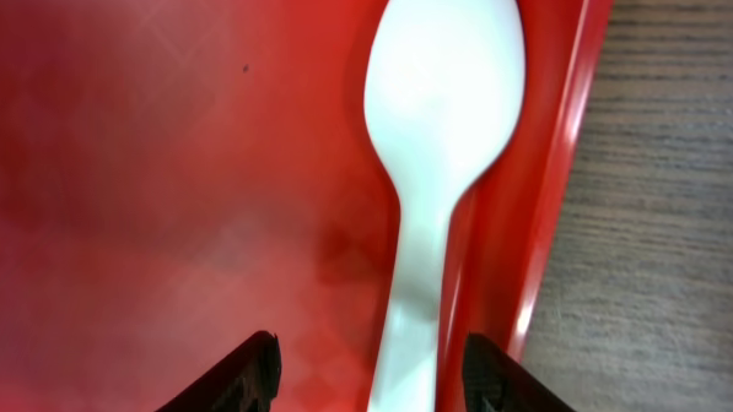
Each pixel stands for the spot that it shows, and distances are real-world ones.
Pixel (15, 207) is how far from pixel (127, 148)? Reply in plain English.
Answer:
Around 0.044 m, point to point.
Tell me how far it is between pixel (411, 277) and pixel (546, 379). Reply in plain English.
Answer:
About 0.057 m, straight-line.
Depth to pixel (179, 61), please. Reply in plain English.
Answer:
Roughly 0.100 m from the viewpoint.
